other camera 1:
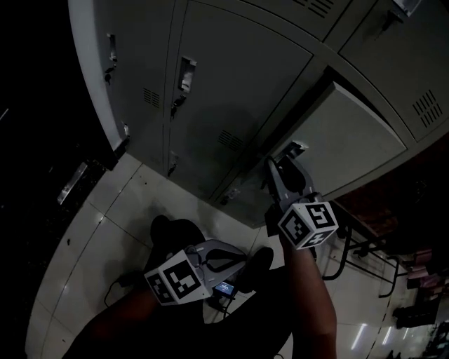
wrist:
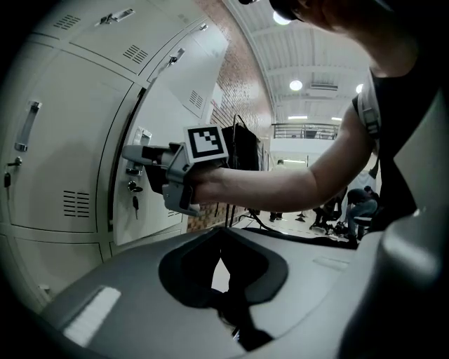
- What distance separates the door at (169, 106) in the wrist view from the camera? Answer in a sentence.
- From the look of it, the door at (169, 106) in the wrist view is 304mm from the camera.
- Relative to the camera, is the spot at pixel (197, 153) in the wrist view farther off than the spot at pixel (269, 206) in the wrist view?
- No
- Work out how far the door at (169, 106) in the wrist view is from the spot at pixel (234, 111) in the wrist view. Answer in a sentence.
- A string stretched from the door at (169, 106) in the wrist view to the spot at pixel (234, 111) in the wrist view would measure 1468mm.
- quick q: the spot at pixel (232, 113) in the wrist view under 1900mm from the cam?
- Yes
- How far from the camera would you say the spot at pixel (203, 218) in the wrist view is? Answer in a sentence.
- The distance between the lens and the spot at pixel (203, 218) in the wrist view is 1153mm.
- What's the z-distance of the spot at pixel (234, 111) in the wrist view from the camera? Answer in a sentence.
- The distance from the camera to the spot at pixel (234, 111) in the wrist view is 1481mm.
